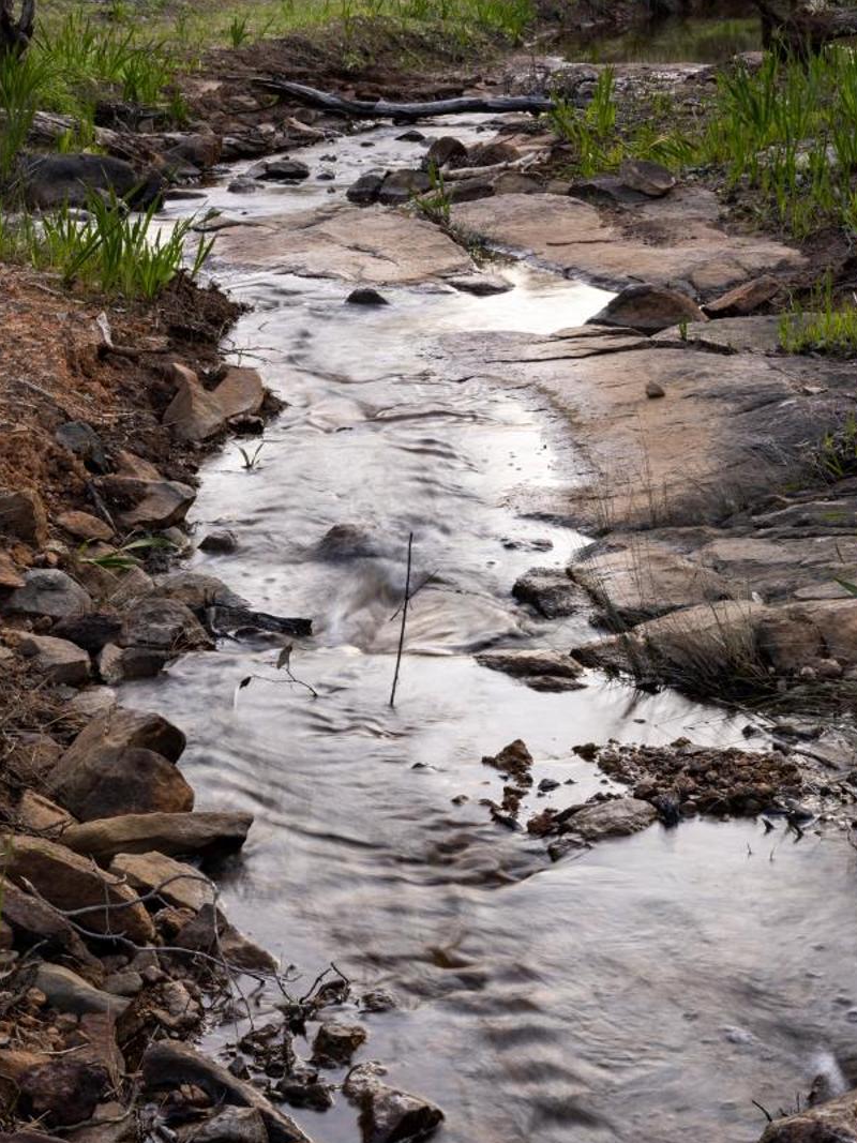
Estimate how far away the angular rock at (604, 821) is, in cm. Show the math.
Edge pixels: (562, 826), (656, 811)
Real size ≈ 22.7 cm
Size in the image = √((656 − 562)² + (826 − 811)²) = 95 px
Focal length ≈ 1770 px
Depth = focal length × real size / size in the image = 1770 × 22.7 / 95 = 422.9 cm
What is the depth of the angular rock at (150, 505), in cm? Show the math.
Edge pixels: (94, 487), (195, 497)
Real size ≈ 34.8 cm
Size in the image = √((195 − 94)² + (497 − 487)²) = 101 px
Depth = focal length × real size / size in the image = 1770 × 34.8 / 101 = 609.9 cm
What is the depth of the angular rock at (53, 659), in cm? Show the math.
Edge pixels: (18, 651), (92, 664)
Real size ≈ 20.5 cm
Size in the image = √((92 − 18)² + (664 − 651)²) = 75 px
Depth = focal length × real size / size in the image = 1770 × 20.5 / 75 = 483.8 cm
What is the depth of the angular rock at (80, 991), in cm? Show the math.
Edge pixels: (26, 966), (121, 1014)
Real size ≈ 19.7 cm
Size in the image = √((121 − 26)² + (1014 − 966)²) = 106 px
Depth = focal length × real size / size in the image = 1770 × 19.7 / 106 = 329.0 cm
